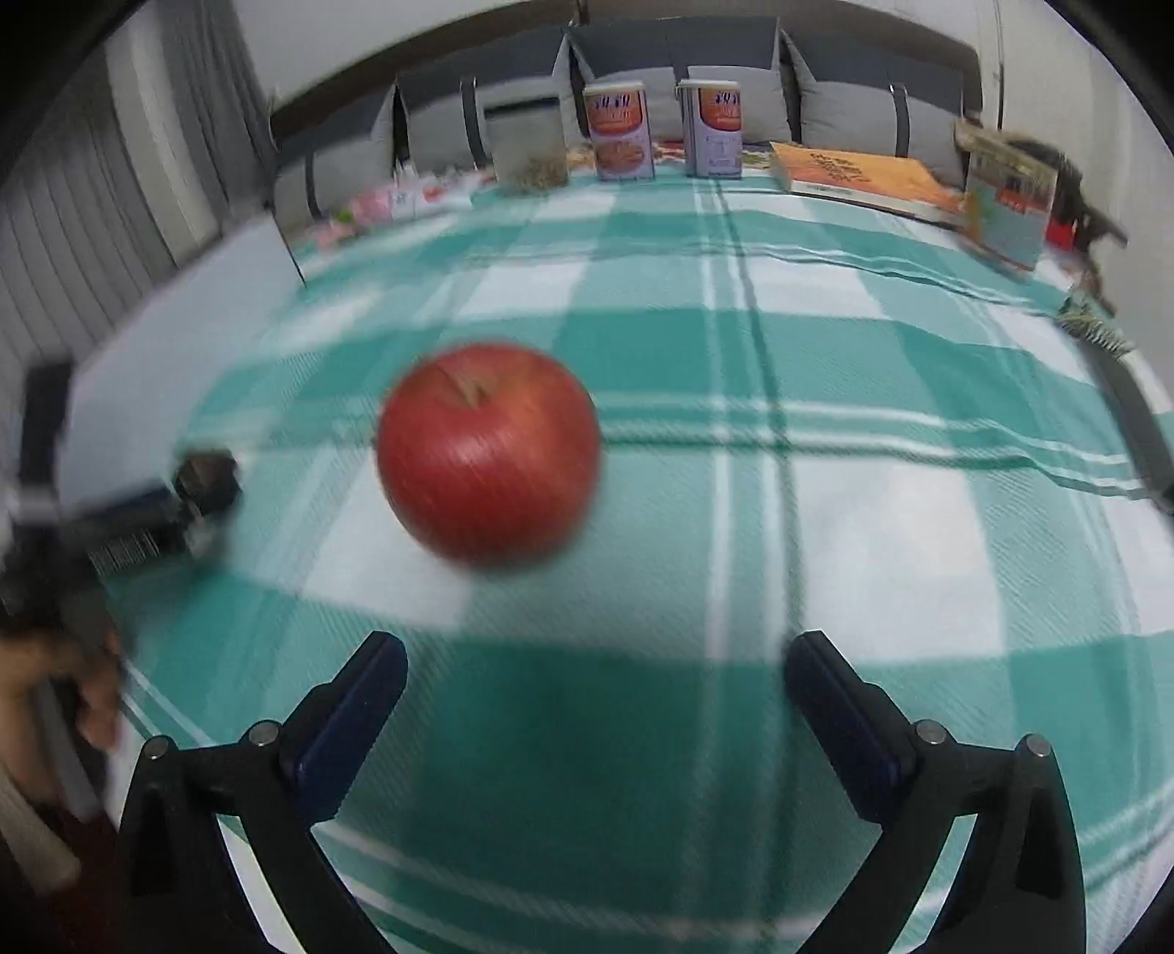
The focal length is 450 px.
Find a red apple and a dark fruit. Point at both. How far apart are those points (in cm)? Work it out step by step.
Red apple: at (489, 452), depth ≈ 10.4 cm
Dark fruit: at (210, 478), depth ≈ 16.3 cm
Offset across the image ≈ 16.4 cm
Depth offset = 16.3 - 10.4 = 5.9 cm
Total distance = √(offset across the image² + depth offset²) = √(16.4² + 5.9²) = 17.4 cm
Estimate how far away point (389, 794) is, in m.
0.100
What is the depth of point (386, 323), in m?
0.260
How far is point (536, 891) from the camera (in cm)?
8.1
